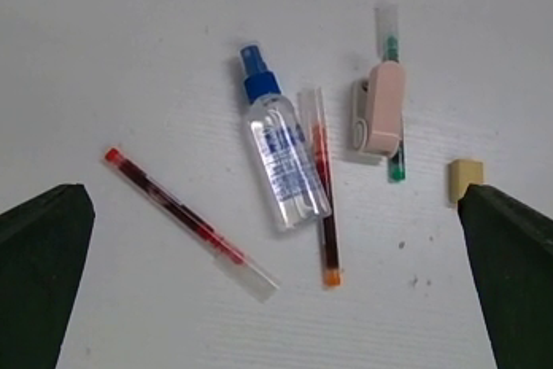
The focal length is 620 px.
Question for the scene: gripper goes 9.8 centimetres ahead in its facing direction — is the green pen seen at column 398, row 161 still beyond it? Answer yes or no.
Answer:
Yes.
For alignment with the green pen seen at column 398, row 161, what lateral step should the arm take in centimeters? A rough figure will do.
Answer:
Estimate: 8 centimetres right.
